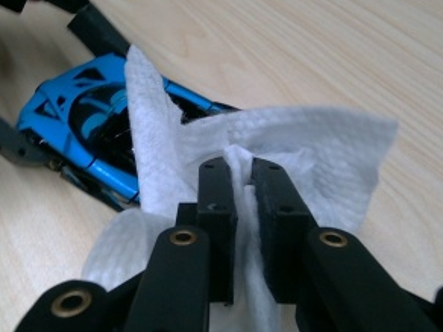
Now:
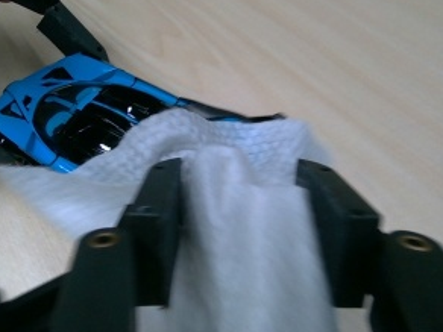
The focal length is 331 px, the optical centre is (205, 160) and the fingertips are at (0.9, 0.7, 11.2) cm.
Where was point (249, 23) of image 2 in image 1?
[273, 25]
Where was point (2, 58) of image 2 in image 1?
[28, 57]
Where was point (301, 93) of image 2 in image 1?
[327, 96]
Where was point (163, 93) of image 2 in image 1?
[197, 97]
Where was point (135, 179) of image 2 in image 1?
[183, 179]
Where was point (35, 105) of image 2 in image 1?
[70, 106]
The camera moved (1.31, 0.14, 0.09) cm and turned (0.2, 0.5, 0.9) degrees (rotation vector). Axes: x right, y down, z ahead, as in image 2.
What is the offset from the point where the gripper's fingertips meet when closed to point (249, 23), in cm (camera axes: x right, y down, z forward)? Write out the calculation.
In image 1: (273, 25)
Lens distortion: small
Corrected for the turn = (273, 25) rotated by (-0.2, -0.5, -0.9) degrees = (268, 26)
Shift in x = 268 - 249 = 19 px
Pixels from centre = 268 - 205 = 63 px
Depth = (focal length * move right - pixels from centre * move ahead) / shift = (331 * 1.31 - 63 * 0.09) / 19 = (433.61 - 5.67) / 19 = 427.94 / 19 = 22.5 cm
Right of the camera = (x - centre x) * depth / focal length = (249 - 205) * 22.5 / 331 = 3.0 cm
Down from the camera = (y - centre y) * depth / focal length = (23 - 160) * 22.5 / 331 = -9.3 cm
Offset = (right, down, depth) - fingertips = (3.0, -9.3, 22.5) - (0.9, 0.7, 11.2) = (2.1, -10.0, 11.3) cm
Between the fingers? no
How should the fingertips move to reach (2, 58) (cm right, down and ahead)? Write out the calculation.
In image 1: (28, 57)
Lens distortion: small
Corrected for the turn = (28, 57) rotated by (-0.2, -0.5, -0.9) degrees = (23, 61)
Shift in x = 23 - 2 = 21 px
Pixels from centre = 23 - 205 = -182 px
Depth = (focal length * move right - pixels from centre * move ahead) / shift = (331 * 1.31 - (-182) * 0.09) / 21 = (433.61 - (-16.38)) / 21 = 449.99 / 21 = 21.4 cm
Right of the camera: about -13.3 cm
Down from the camera: about -6.7 cm
Offset = (right, down, depth) - fingertips = (-13.3, -6.7, 21.4) - (0.9, 0.7, 11.2) = (-14.2, -7.4, 10.2) cm
Between the fingers? no
